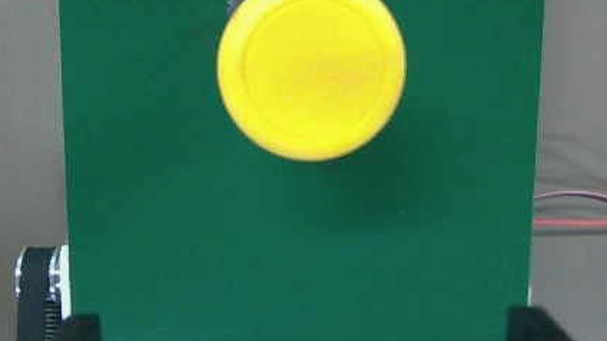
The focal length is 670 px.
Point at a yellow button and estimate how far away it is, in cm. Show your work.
Pixel: (312, 56)
Endpoints: (218, 65), (405, 65)
Size in pixels = 405 − 218 = 187 px
Real size ≈ 4.5 cm
Distance = focal length × real size ÷ size in pixels = 670 × 4.5 ÷ 187 = 16.1 cm
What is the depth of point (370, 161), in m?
0.21
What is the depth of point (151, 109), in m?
0.20
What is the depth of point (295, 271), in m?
0.21
